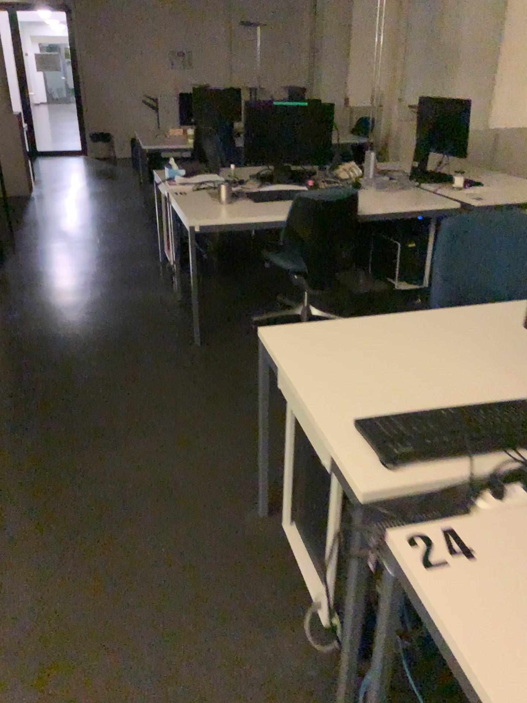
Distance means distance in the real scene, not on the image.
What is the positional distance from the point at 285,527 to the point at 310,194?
6.51 feet

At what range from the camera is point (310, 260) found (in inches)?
127

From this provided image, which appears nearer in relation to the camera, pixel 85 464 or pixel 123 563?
pixel 123 563

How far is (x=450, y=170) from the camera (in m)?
4.52

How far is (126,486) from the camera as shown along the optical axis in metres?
2.23

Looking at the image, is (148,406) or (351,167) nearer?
(148,406)

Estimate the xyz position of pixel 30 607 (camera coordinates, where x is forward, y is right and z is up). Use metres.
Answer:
(1.74, -0.69, -0.78)

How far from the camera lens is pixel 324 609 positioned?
159 cm

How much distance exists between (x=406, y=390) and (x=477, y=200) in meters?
2.70

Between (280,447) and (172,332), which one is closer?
(280,447)

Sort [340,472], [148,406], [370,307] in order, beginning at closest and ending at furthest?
[340,472], [148,406], [370,307]

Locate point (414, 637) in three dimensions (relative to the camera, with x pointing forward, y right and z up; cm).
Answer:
(144, 37, -72)

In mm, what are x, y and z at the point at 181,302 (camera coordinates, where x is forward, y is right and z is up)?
(3932, -542, 279)

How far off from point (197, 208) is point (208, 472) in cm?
167

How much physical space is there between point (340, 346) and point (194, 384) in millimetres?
1442

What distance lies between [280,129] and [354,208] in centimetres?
66

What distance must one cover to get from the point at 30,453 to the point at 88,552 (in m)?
0.67

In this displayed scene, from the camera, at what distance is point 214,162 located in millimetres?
4754

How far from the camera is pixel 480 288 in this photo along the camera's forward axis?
2041 millimetres

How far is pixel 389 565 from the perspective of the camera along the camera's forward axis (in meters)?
1.03

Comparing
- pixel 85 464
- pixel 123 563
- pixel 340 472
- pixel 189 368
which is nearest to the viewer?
pixel 340 472

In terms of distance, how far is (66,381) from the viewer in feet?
9.83

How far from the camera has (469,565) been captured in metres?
0.93
